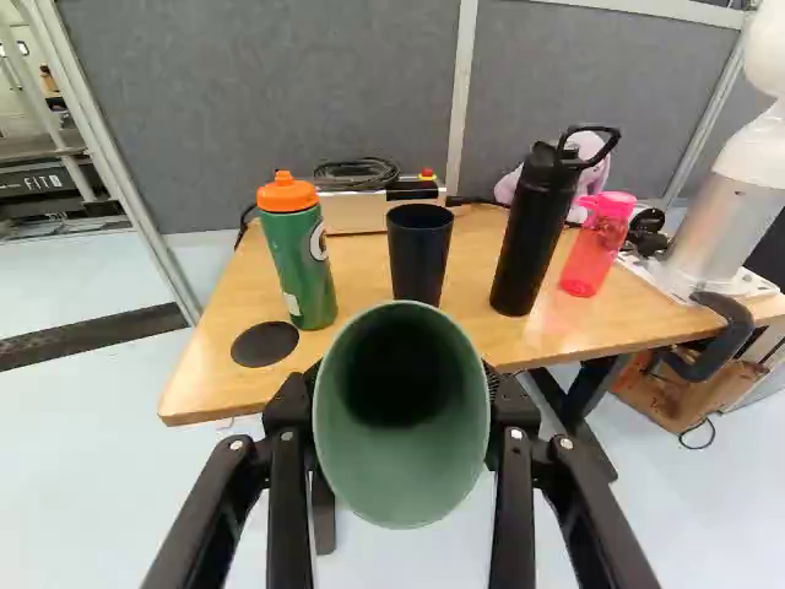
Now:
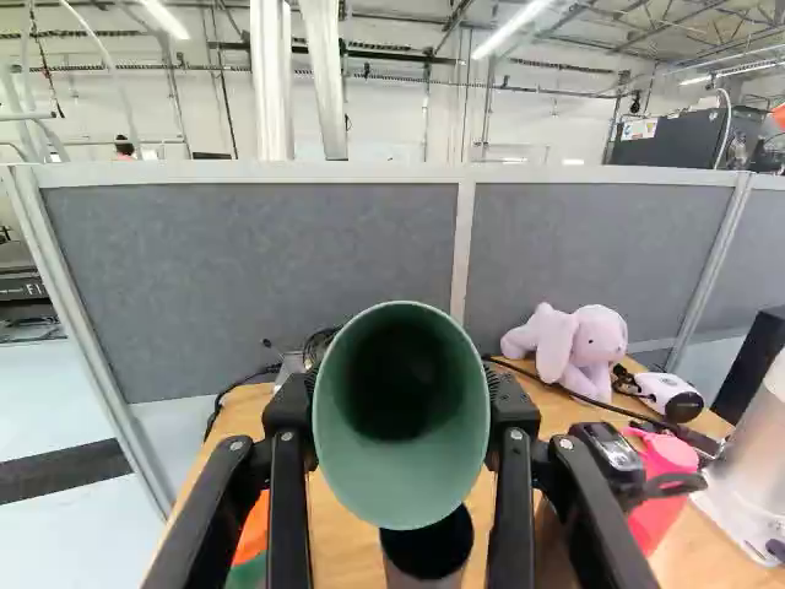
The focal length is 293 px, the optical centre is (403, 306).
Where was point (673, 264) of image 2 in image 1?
[670, 115]
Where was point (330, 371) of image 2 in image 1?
on the gripper
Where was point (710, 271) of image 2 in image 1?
[705, 126]
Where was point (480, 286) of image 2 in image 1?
[478, 126]
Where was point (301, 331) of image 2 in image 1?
[308, 164]
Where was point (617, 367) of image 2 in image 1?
hidden
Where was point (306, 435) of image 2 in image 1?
on the gripper
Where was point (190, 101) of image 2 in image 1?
out of view
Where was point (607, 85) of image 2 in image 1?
out of view
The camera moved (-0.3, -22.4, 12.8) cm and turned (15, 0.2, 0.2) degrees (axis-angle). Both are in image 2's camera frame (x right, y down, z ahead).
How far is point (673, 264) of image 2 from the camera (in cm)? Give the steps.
Same point in image 1: (670, 115)
Lens distortion: too large to triangulate
Estimated depth: about 90.1 cm
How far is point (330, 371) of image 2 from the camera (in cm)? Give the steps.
Same point in image 1: it moves with the camera, so can't triangulate
Estimated depth: about 12.2 cm
